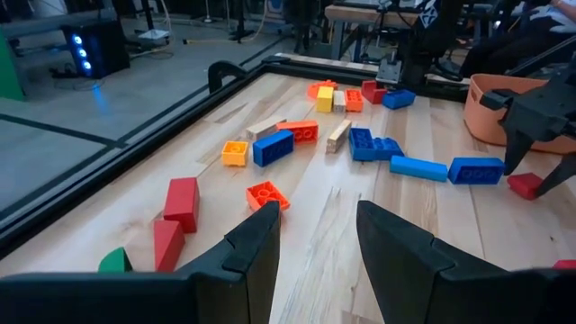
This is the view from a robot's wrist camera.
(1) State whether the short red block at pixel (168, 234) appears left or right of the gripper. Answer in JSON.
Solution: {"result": "left"}
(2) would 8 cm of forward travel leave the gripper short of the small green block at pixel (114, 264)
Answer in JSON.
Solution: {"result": true}
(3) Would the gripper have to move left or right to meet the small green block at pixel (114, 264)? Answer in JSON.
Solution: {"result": "left"}
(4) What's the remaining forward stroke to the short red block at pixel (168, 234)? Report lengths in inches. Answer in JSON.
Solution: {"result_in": 5.5}
